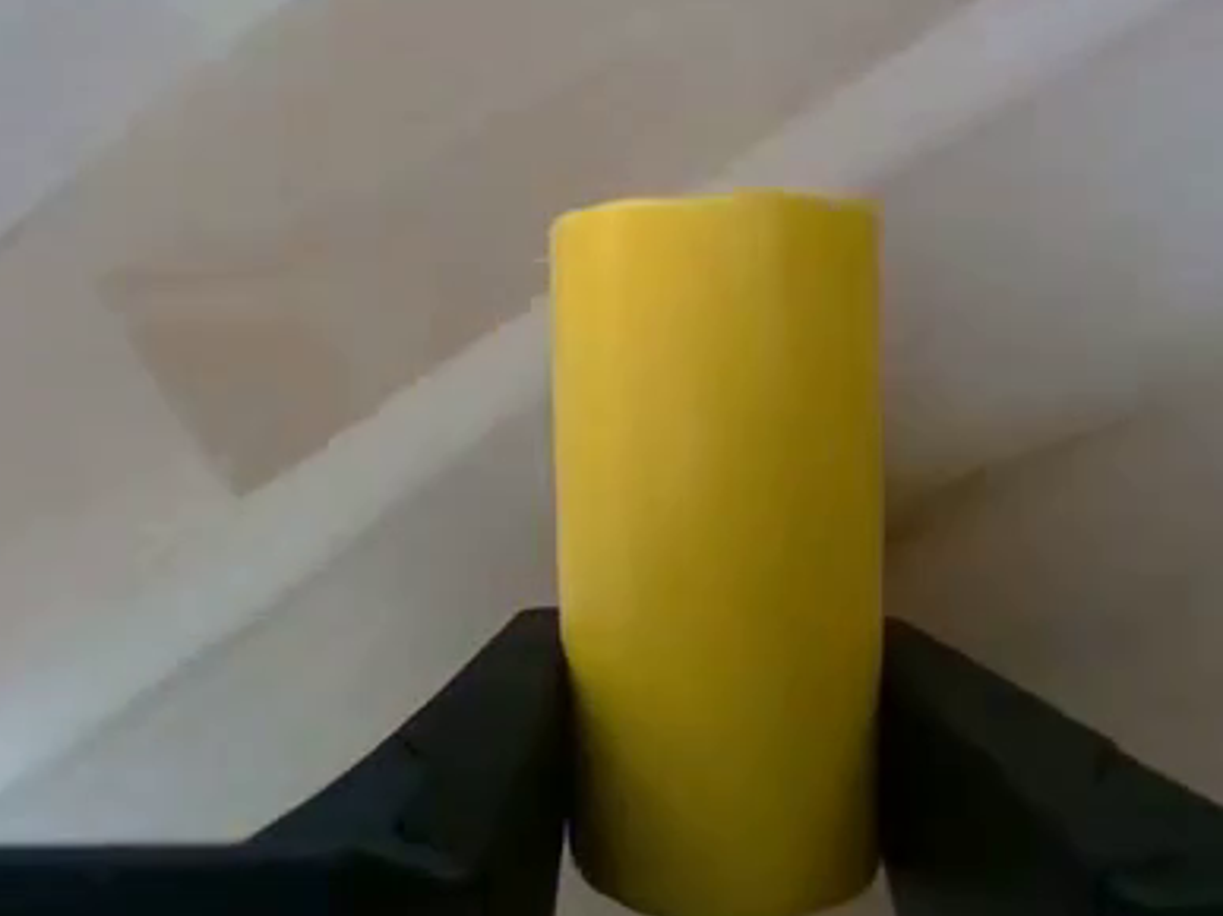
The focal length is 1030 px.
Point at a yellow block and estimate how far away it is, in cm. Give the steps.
Position in the image: (718, 418)
Edges: (561, 562), (880, 554)
Size in the image = sqrt((880 - 561)^2 + (562 - 554)^2) = 319 px
Physical size ≈ 2.8 cm
Depth = focal length * physical size / size in the image = 1030 * 2.8 / 319 = 9.0 cm
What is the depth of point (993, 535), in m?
0.115
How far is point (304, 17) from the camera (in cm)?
12.4
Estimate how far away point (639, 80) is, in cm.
11.7
